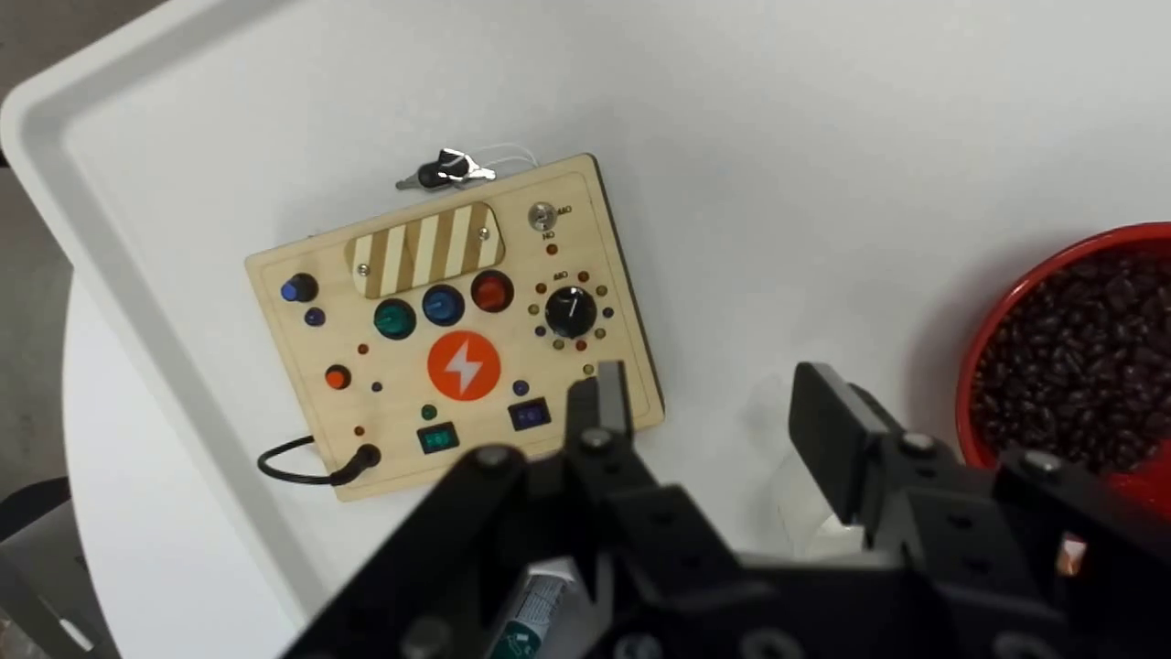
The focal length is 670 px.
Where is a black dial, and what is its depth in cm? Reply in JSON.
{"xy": [571, 309], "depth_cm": 34.5}
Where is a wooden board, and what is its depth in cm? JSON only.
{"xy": [355, 410], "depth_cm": 37.6}
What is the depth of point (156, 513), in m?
0.432
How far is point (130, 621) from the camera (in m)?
0.452
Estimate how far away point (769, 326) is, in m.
0.378
